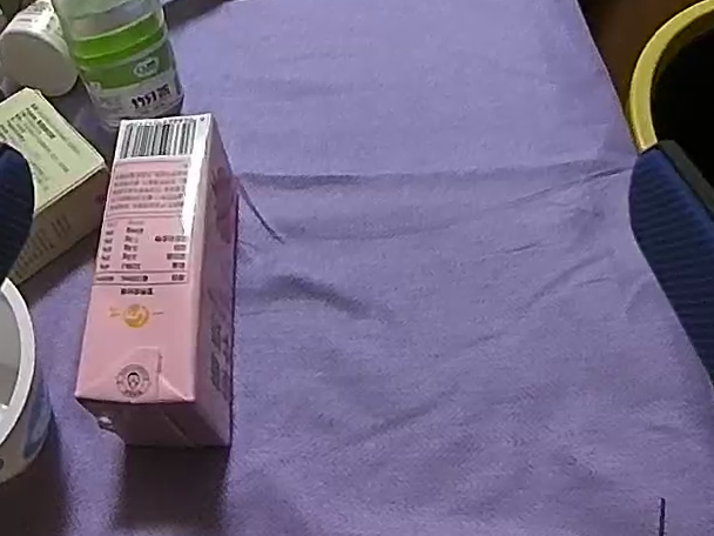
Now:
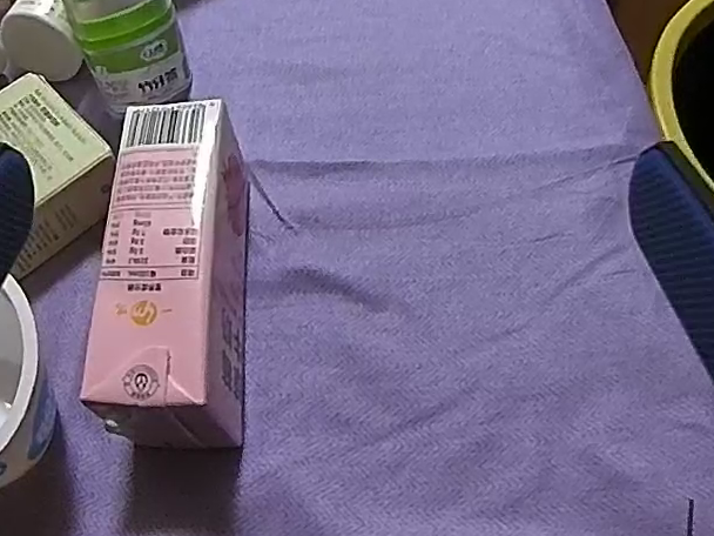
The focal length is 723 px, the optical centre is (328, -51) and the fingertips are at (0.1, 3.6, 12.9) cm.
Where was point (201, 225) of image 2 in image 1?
[191, 233]
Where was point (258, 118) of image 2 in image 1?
[247, 132]
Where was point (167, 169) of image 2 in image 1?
[159, 180]
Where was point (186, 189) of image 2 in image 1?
[177, 199]
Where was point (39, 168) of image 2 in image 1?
[37, 176]
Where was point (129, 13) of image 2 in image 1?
[123, 31]
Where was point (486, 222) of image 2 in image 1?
[465, 233]
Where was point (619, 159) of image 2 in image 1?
[595, 172]
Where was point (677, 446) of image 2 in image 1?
[649, 447]
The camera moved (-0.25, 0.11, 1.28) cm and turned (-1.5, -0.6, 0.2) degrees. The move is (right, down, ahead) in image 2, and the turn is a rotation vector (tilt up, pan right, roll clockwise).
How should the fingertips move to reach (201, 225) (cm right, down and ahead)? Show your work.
Same point in image 1: (191, 233)
Lens distortion: too large to triangulate
Depth ~ 21.9 cm
Right of the camera ~ -4.1 cm
Down from the camera ~ 8.9 cm
Offset = (right, down, depth) - fingertips = (-4.1, 8.9, 21.9) - (0.1, 3.6, 12.9) = (-4.2, 5.3, 9.0) cm
Is that point where the fingertips would close? no
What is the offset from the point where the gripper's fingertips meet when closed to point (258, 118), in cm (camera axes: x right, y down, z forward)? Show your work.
Same point in image 1: (247, 132)
Lens distortion: small
With the camera's turn undone = (247, 132) rotated by (1.5, 0.6, -0.2) degrees = (256, 112)
Parallax in y = 112 - 118 = -6 px, too small to triangulate
Depth ~ 32.2 cm
Right of the camera ~ -3.1 cm
Down from the camera ~ 7.7 cm
Offset = (right, down, depth) - fingertips = (-3.1, 7.7, 32.2) - (0.1, 3.6, 12.9) = (-3.2, 4.1, 19.3) cm
Is that point where the fingertips would close? no
